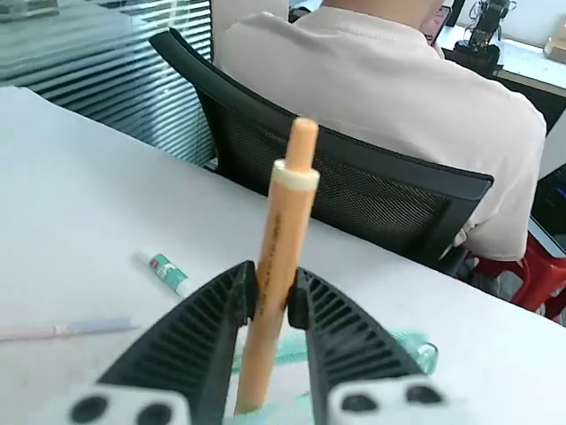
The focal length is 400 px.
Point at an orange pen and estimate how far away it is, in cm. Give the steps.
Pixel: (279, 257)
Opposite edges: (258, 263), (295, 270)
Apparent span = sqrt((295 - 258)^2 + (270 - 263)^2) = 38 px
True span: about 1.2 cm
Distance = focal length * true span / apparent span = 400 * 1.2 / 38 = 12.6 cm
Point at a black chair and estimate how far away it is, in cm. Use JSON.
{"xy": [371, 196], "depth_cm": 46.7}
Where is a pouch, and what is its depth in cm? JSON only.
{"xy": [410, 340], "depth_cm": 42.6}
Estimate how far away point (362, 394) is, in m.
0.076
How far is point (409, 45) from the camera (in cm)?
44.9
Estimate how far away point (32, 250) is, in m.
0.441
